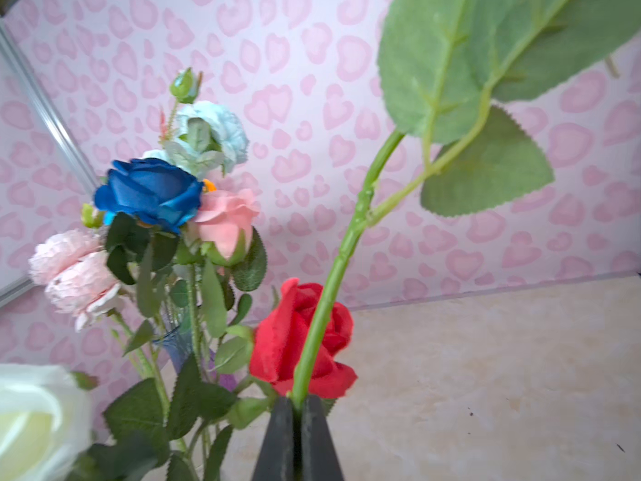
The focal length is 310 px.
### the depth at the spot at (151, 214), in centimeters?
20.3

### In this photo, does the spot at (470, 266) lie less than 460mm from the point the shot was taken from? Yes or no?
no

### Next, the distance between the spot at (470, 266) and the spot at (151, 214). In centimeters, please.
66.8

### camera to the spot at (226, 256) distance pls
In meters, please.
0.250

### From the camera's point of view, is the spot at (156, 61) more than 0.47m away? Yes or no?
yes

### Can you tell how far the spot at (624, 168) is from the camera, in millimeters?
557

